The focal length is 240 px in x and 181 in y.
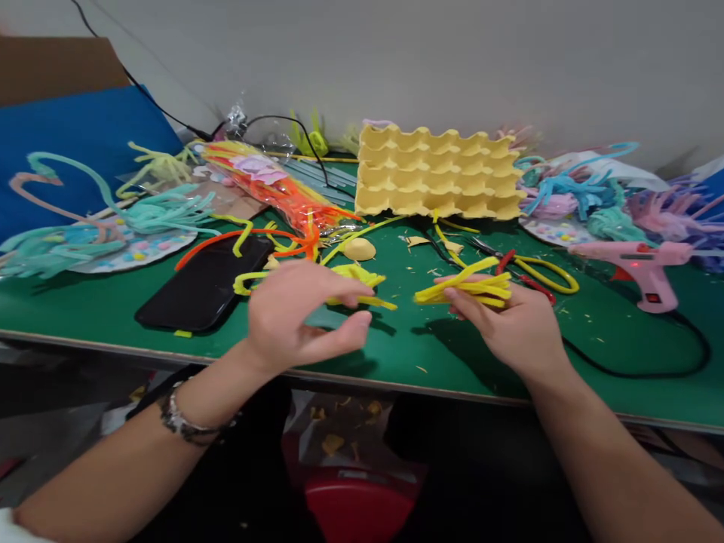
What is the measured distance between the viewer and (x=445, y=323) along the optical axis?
255 mm

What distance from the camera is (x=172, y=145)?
43.4 cm

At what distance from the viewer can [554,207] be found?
36.6 cm

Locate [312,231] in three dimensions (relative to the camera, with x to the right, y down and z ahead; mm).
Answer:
(-64, -68, 306)

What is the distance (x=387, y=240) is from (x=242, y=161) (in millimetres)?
279

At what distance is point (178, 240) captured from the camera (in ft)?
1.039

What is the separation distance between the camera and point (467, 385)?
21.3cm

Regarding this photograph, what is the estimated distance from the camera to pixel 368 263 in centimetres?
31.6

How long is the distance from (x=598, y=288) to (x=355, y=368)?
34.1 centimetres

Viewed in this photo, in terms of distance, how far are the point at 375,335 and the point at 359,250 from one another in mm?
145

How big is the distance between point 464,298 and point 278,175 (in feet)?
1.118

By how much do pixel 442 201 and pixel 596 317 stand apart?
28.1cm

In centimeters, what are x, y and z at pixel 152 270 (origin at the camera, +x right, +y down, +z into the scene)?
(-24.7, -0.1, 28.4)

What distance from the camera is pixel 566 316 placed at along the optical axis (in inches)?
10.33

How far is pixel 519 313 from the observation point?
172mm

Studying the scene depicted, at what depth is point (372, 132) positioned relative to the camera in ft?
1.301

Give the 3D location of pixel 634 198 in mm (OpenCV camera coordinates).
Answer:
(440, -156, 379)
